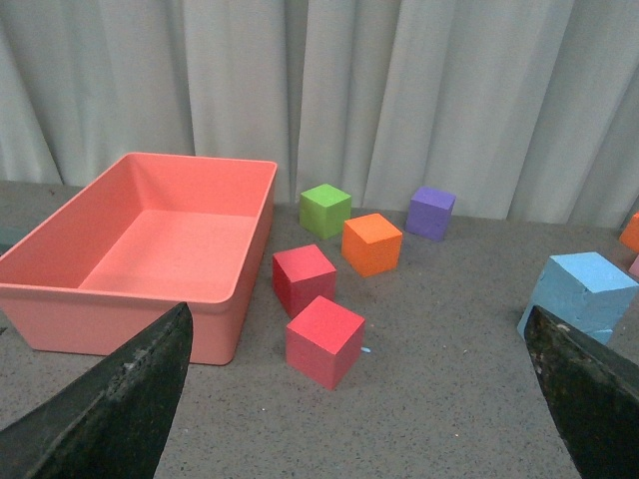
From this vantage point, how far off is the resting blue block @ (582,288)? Roughly is fine. Answer: roughly 382 mm
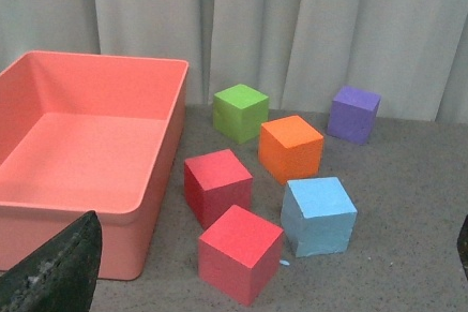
From this vantage point, how far off is the blue block @ (319,212)? Roughly is fine. Answer: roughly 432 mm
